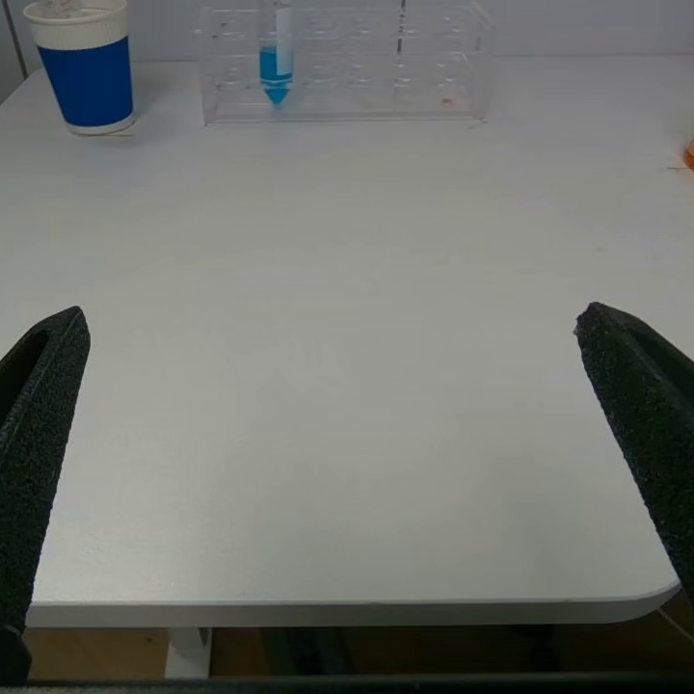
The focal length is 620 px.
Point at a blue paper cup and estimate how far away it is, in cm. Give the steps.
Location: (89, 64)
Opposite edges: (44, 69), (130, 63)
Apparent size = √((130 - 44)² + (69 - 63)²) = 86 px
Physical size ≈ 6.6 cm
Distance from the camera = focal length × physical size / apparent size = 620 × 6.6 / 86 = 47.6 cm
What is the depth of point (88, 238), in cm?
40.1
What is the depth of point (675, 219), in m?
0.40
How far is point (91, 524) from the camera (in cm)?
24.5
